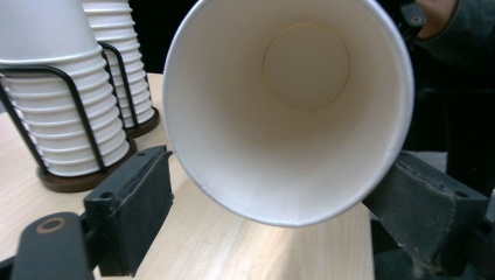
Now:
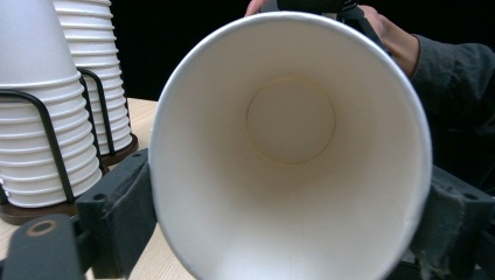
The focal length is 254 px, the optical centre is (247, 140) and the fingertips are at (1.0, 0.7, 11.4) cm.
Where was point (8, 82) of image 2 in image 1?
[36, 57]
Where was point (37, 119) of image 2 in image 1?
[67, 93]
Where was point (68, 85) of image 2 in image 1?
[91, 59]
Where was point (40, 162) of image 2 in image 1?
[73, 134]
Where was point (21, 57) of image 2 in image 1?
[46, 32]
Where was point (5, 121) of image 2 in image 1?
[38, 96]
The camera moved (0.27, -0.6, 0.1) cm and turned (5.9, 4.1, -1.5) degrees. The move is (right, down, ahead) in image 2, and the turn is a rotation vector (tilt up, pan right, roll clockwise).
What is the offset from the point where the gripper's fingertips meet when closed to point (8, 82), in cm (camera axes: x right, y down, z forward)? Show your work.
Match in image 1: (36, 57)
Lens distortion: small
With the camera's turn undone = (36, 57) rotated by (-5.9, -4.1, 1.5) degrees = (12, 75)
Parallax in y = 75 - 82 = -7 px, too small to triangulate
Estimated depth ≈ 20.2 cm
Right of the camera ≈ -19.2 cm
Down from the camera ≈ -4.7 cm
Offset = (right, down, depth) - fingertips = (-19.2, -4.7, 20.2) - (1.0, 0.7, 11.4) = (-20.2, -5.4, 8.8) cm
Between the fingers? no
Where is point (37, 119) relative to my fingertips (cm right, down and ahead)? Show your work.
Match in image 1: (67, 93)
Lens distortion: small
With the camera's turn undone = (67, 93) rotated by (-5.9, -4.1, 1.5) degrees = (42, 113)
Parallax in y = 113 - 119 = -6 px, too small to triangulate
Estimated depth ≈ 21.6 cm
Right of the camera = (x - centre x) × depth / focal length = (37 - 247) × 21.6 / 254 = -17.9 cm
Down from the camera = (y - centre y) × depth / focal length = (119 - 140) × 21.6 / 254 = -1.8 cm
Offset = (right, down, depth) - fingertips = (-17.9, -1.8, 21.6) - (1.0, 0.7, 11.4) = (-18.9, -2.5, 10.2) cm
Between the fingers? no
